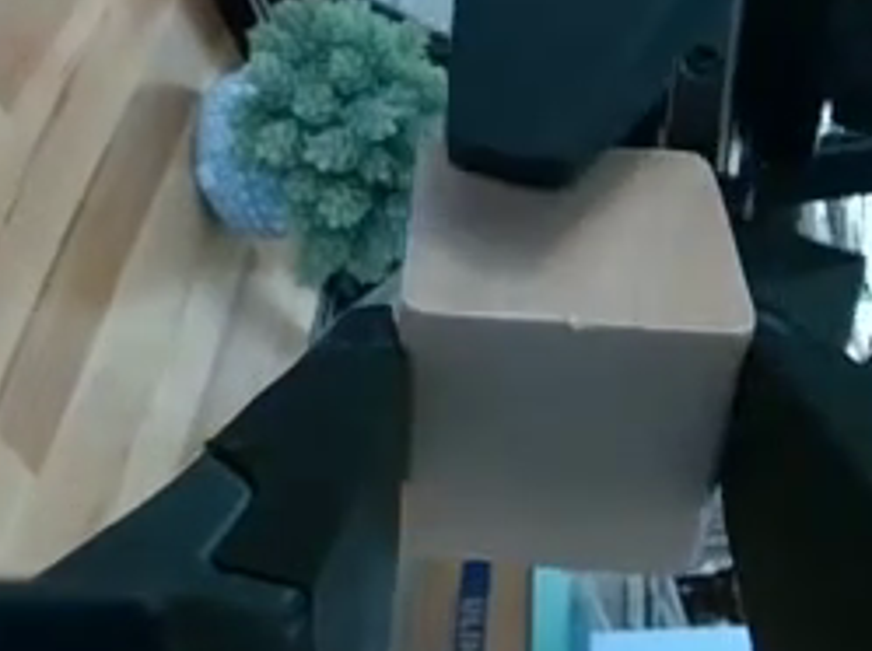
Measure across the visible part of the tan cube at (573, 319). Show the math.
Physical size: about 3.6 cm
Opposite edges: (570, 567), (576, 185)
Size in pixels = sqrt((576 - 570)^2 + (567 - 185)^2) = 382 px
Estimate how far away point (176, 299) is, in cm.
55.5
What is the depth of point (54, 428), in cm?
44.9
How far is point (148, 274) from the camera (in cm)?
53.2
